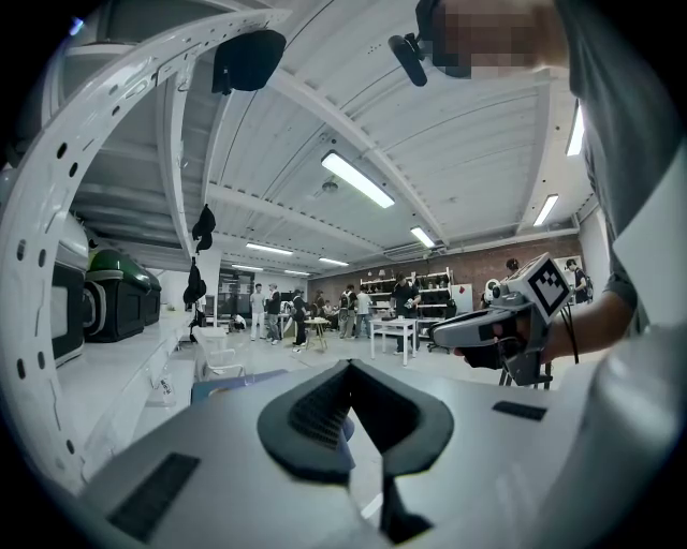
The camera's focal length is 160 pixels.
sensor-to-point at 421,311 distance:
4.25 meters
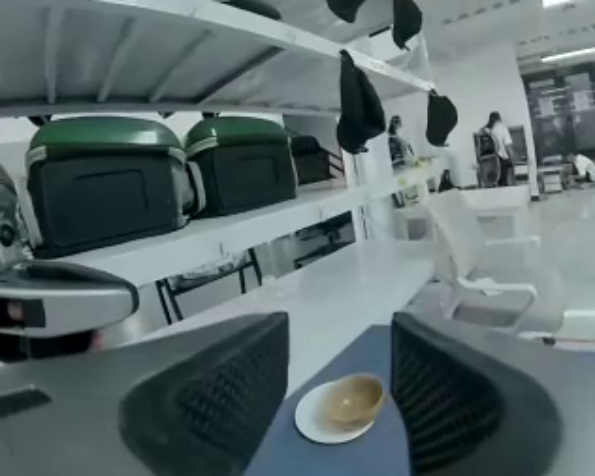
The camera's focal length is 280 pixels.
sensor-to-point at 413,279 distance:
1.09 meters
